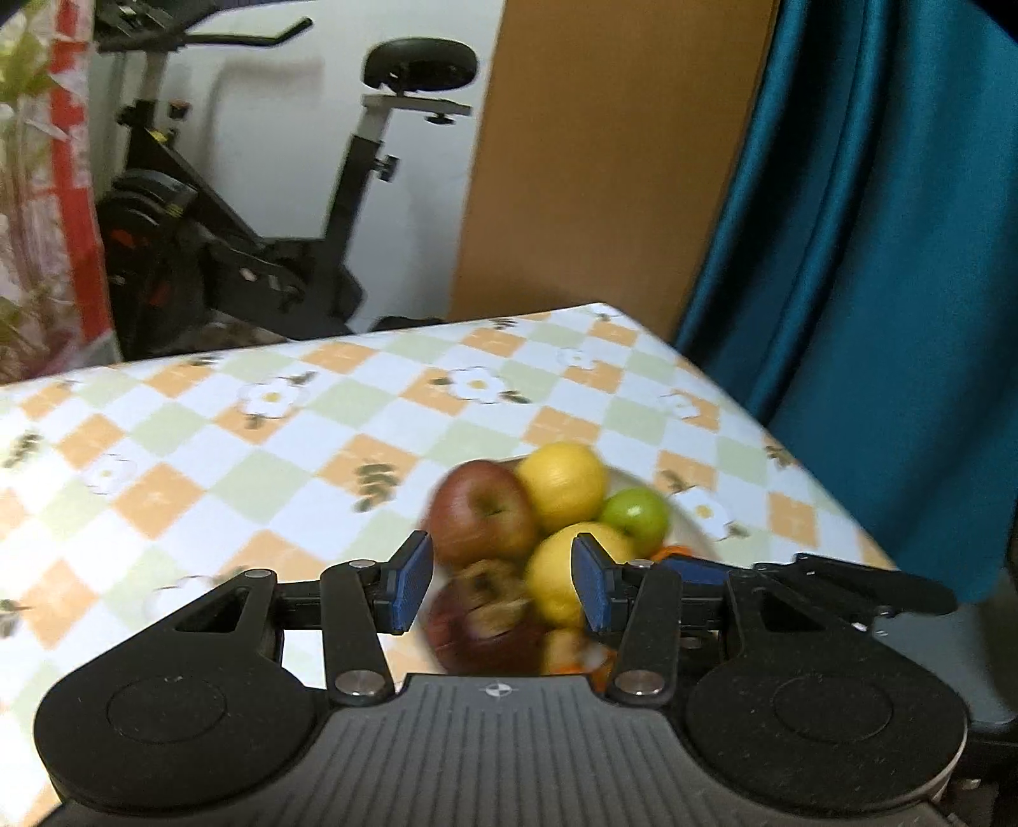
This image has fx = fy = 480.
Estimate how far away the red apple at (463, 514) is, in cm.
25.3
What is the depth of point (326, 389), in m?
0.388
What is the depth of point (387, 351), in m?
0.449
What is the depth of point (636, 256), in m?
0.574
